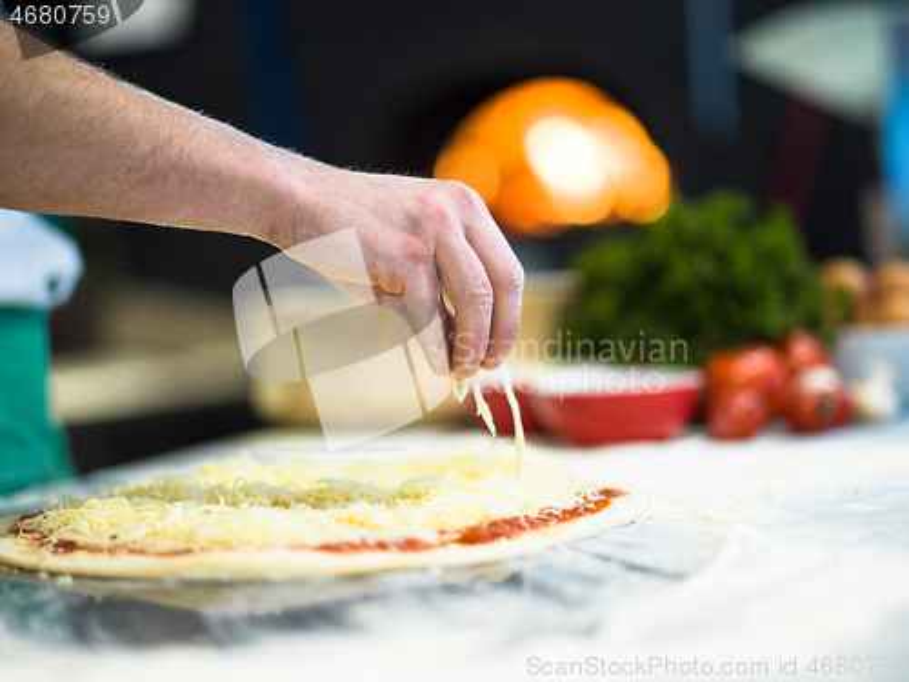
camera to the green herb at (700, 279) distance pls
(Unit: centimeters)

approx. 89.2 cm

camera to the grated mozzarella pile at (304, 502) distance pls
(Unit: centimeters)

approx. 61.1 cm

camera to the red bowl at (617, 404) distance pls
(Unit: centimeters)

approx. 79.9 cm

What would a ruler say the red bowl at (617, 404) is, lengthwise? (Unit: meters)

approx. 0.117 m

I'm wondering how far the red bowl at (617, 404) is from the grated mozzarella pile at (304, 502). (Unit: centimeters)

approx. 27.4 cm

